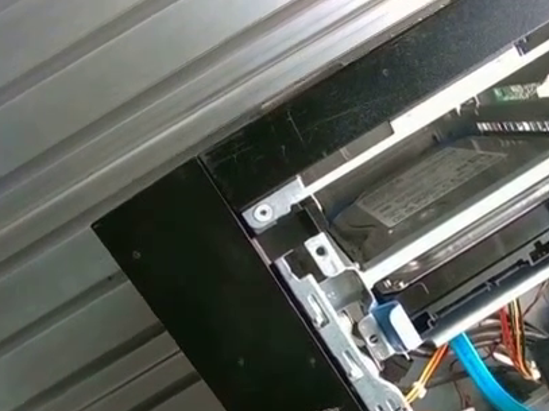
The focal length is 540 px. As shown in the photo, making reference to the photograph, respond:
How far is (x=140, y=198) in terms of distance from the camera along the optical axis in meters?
0.154

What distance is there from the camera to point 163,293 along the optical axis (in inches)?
6.23

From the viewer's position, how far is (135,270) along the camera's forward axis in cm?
15.7

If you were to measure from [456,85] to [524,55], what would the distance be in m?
0.024

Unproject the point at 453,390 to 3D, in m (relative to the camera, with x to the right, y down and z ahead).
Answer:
(0.126, 0.130, 0.358)

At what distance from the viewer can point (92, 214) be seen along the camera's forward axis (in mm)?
333

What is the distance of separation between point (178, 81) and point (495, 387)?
0.238m

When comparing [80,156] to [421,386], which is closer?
[421,386]

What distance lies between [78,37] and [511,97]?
23.8 cm

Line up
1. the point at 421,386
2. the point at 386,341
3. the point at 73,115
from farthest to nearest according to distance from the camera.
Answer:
the point at 73,115 > the point at 421,386 > the point at 386,341

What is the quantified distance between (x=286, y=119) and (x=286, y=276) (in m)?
0.048

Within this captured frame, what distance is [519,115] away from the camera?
25.9cm

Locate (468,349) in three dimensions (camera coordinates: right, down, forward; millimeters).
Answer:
(87, 65, 229)

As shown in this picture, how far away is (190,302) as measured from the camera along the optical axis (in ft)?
0.522

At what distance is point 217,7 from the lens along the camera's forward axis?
31.9 centimetres

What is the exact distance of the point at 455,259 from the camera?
18.4cm

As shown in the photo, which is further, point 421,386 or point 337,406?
point 421,386
